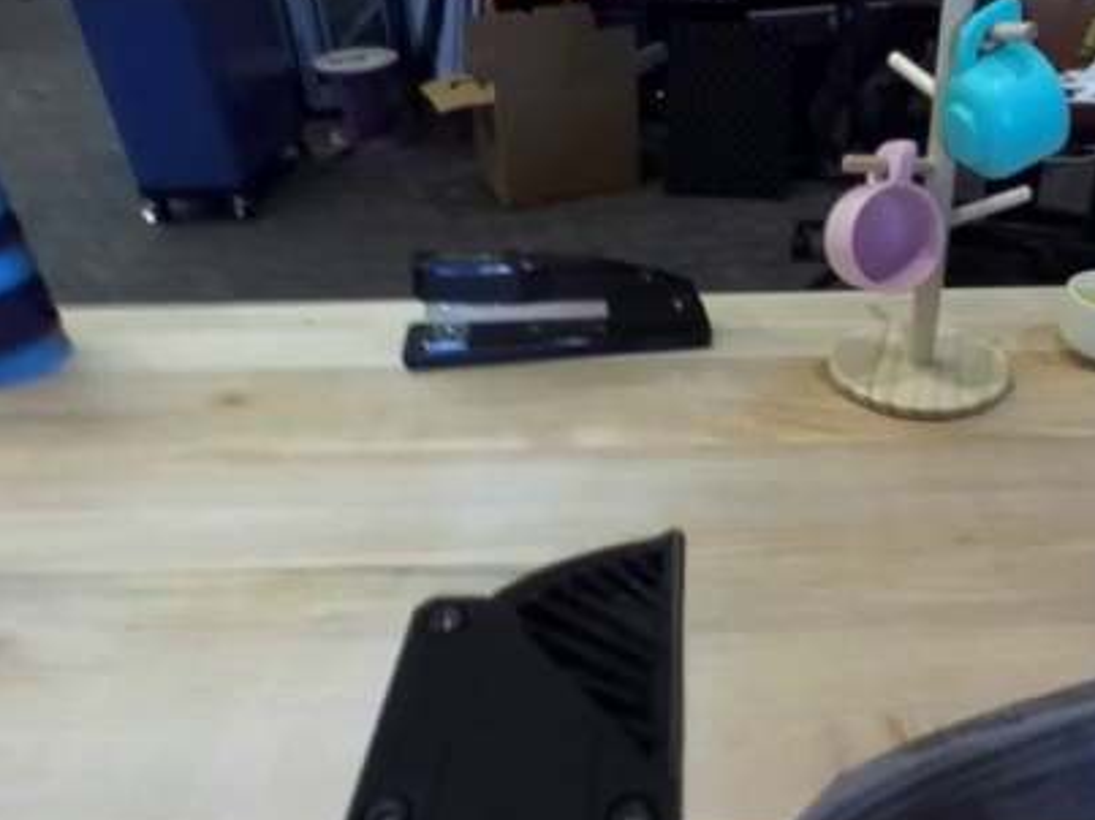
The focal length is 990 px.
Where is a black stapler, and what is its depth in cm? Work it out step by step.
Location: (517, 305)
Endpoints: (427, 310), (705, 310)
Span in pixels = 705 - 427 = 278 px
True span ~ 16.5 cm
Depth = focal length * true span / span in pixels = 990 * 16.5 / 278 = 58.8 cm
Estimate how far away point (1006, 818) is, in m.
0.260
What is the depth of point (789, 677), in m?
0.388
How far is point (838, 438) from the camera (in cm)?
52.2
